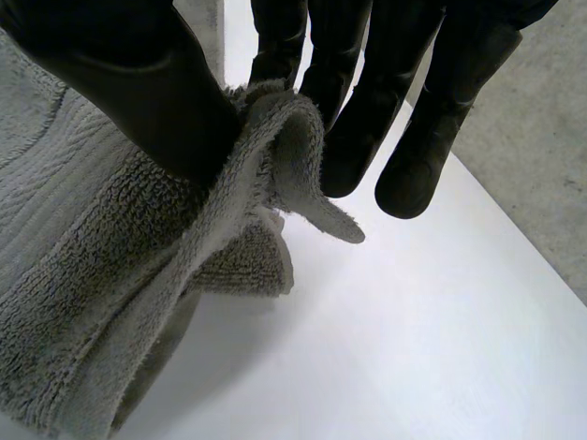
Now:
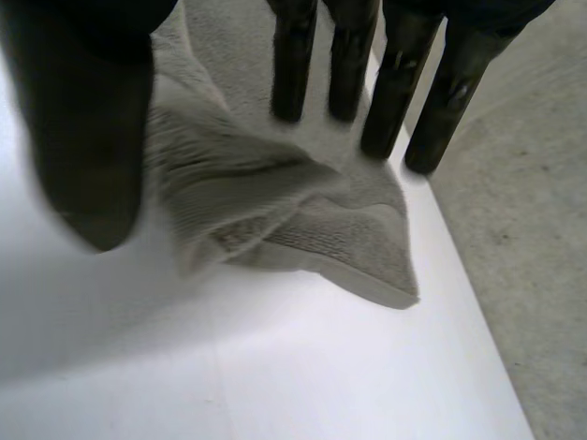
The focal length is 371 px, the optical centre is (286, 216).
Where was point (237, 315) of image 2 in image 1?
[289, 239]
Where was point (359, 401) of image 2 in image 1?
[390, 267]
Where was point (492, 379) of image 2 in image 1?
[496, 225]
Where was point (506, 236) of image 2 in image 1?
[473, 106]
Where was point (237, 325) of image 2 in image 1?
[292, 244]
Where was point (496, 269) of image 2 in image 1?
[474, 136]
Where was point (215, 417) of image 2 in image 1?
[303, 298]
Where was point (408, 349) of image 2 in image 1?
[416, 224]
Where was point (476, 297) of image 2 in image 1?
[465, 166]
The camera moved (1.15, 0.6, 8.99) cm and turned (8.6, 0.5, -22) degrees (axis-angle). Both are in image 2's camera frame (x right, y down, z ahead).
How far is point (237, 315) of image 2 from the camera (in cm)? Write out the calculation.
In image 1: (289, 239)
Lens distortion: small
With the camera's turn undone = (289, 239) rotated by (-8.6, -0.5, 22) degrees = (266, 293)
Parallax in x = 266 - 237 = 29 px
Pixels from centre = 266 - 286 = -20 px
Depth = (focal length × move right - pixels from centre × move ahead) / parallax = (371 × 1.15 - (-20) × 8.99) / 29 = (426.65 - (-179.8)) / 29 = 606.45 / 29 = 20.9 cm
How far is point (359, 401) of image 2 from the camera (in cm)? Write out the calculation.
In image 1: (390, 267)
Lens distortion: small
With the camera's turn undone = (390, 267) rotated by (-8.6, -0.5, 22) degrees = (352, 360)
Parallax in y = 360 - 401 = -41 px
Pixels from centre = 360 - 216 = 144 px
Depth = (focal length × move down - pixels from centre × move ahead) / parallax = (371 × 0.6 - 144 × 8.99) / (-41) = (222.6 - 1294.56) / (-41) = -1071.96 / (-41) = 26.1 cm
